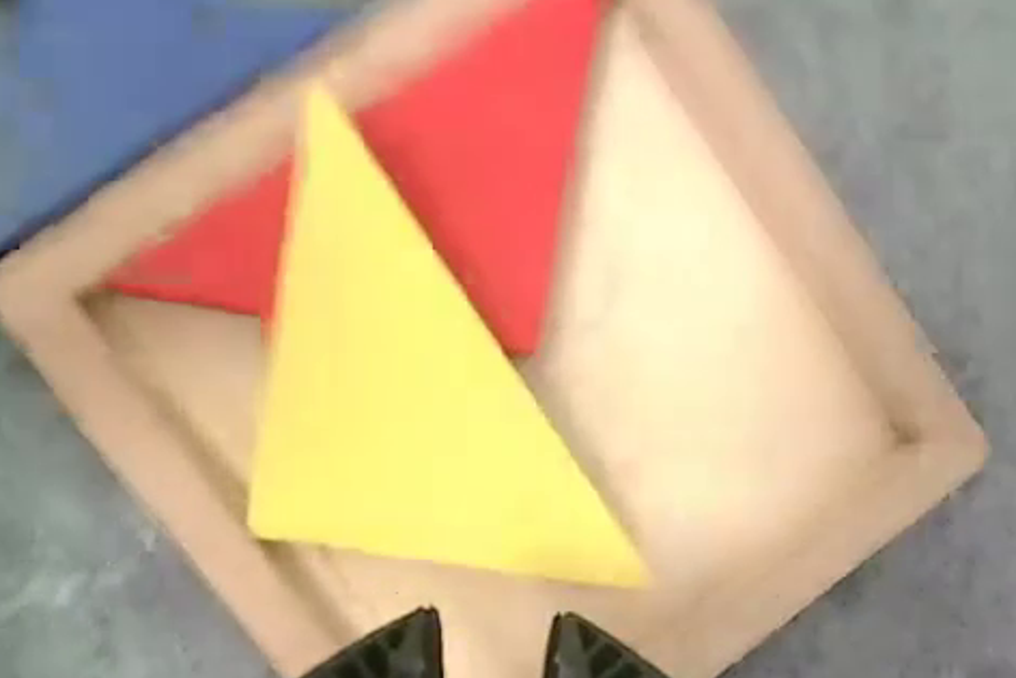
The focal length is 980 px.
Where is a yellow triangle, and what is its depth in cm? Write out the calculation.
Position in the image: (407, 446)
Endpoints: (250, 488), (487, 330)
Size in the image = sqrt((487 - 250)**2 + (488 - 330)**2) = 285 px
Actual size ~ 4.8 cm
Distance = focal length * actual size / size in the image = 980 * 4.8 / 285 = 16.5 cm
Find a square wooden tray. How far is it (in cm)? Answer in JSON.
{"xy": [732, 371], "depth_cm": 17.8}
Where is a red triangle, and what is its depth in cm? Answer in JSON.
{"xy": [474, 136], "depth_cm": 16.4}
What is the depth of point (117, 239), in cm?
15.9
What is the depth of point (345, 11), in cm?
16.5
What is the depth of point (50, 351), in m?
0.158
